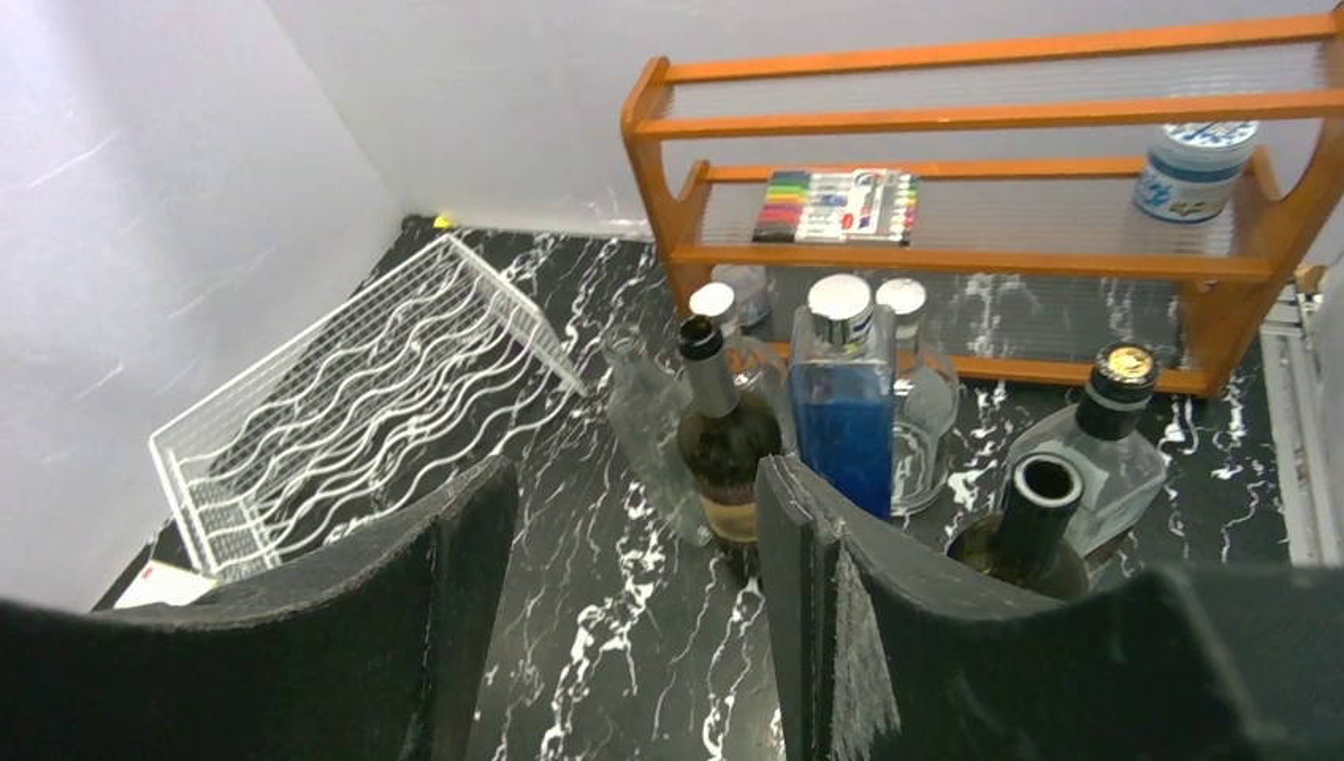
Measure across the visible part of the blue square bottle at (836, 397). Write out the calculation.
Real size ≈ 5.7 cm
Edge pixels: (791, 397), (893, 397)
Size in pixels = 893 - 791 = 102 px
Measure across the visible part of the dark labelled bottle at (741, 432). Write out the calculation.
Real size ≈ 7.0 cm
Edge pixels: (679, 432), (780, 432)
Size in pixels = 780 - 679 = 101 px
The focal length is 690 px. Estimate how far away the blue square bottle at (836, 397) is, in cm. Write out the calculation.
Distance = focal length * real size / size in pixels = 690 * 5.7 / 102 = 38.6 cm
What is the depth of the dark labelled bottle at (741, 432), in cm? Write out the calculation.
Distance = focal length * real size / size in pixels = 690 * 7.0 / 101 = 47.8 cm
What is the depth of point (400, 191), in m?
1.086
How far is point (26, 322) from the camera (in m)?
0.706
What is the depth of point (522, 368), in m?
0.837
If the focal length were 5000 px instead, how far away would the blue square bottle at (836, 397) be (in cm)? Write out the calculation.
Distance = focal length * real size / size in pixels = 5000 * 5.7 / 102 = 279.4 cm
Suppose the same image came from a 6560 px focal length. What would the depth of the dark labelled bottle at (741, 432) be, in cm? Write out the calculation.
Distance = focal length * real size / size in pixels = 6560 * 7.0 / 101 = 454.7 cm
